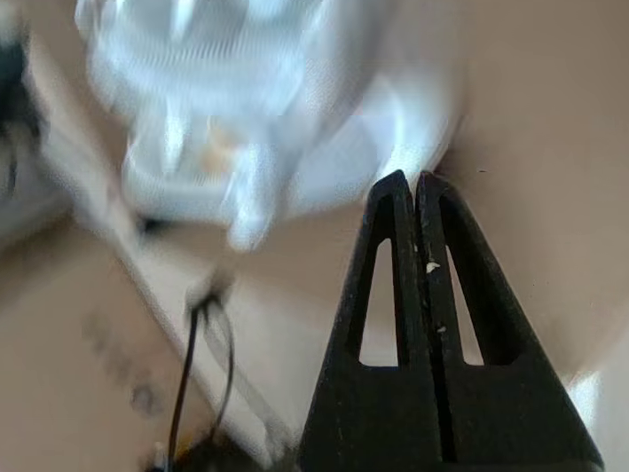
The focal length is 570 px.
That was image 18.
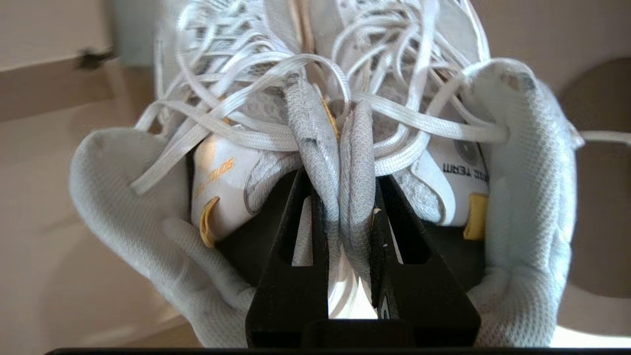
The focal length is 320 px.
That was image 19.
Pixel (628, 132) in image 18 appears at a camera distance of 201 millimetres.
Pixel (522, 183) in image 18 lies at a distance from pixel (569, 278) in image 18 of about 58 millimetres.
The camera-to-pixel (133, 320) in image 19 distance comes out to 389 millimetres.
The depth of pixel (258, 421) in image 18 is 1108 millimetres.
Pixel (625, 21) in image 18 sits 177 millimetres from the camera.
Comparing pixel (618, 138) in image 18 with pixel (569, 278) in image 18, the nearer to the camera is pixel (618, 138) in image 18.
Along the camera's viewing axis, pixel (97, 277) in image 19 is 379 millimetres out.
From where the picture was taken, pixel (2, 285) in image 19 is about 360 millimetres away.
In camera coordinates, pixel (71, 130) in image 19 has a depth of 358 millimetres.
